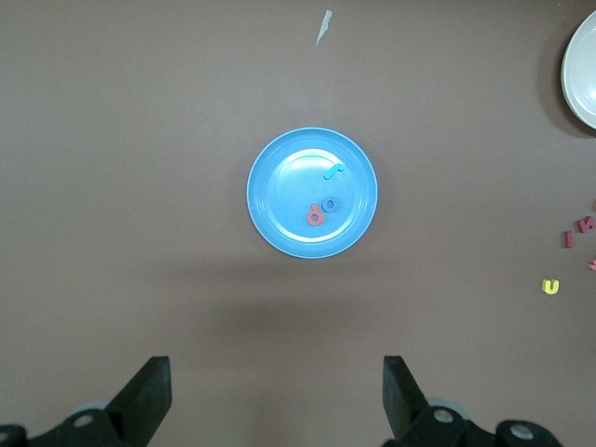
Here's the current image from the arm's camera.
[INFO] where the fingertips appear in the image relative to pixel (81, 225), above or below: below
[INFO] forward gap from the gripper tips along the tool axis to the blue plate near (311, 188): 408 millimetres
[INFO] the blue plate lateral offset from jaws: right by 26 millimetres
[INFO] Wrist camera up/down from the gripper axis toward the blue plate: up
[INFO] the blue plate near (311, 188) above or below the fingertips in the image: above
